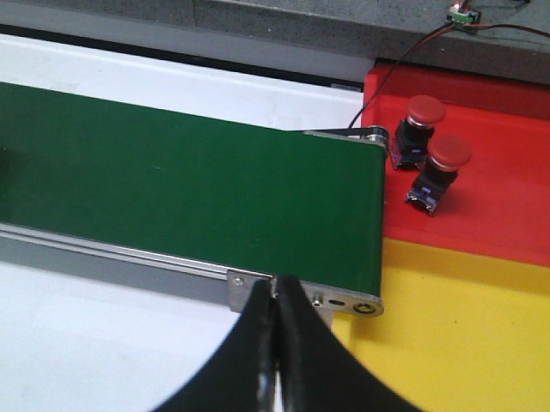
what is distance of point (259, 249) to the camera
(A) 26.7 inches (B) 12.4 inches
B
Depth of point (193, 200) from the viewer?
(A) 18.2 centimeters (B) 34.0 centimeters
B
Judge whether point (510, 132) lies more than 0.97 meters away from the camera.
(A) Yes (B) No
B
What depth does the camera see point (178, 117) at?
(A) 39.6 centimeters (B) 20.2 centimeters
A
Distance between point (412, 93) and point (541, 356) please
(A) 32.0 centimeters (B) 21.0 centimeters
A
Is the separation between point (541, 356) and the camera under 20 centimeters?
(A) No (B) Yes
A
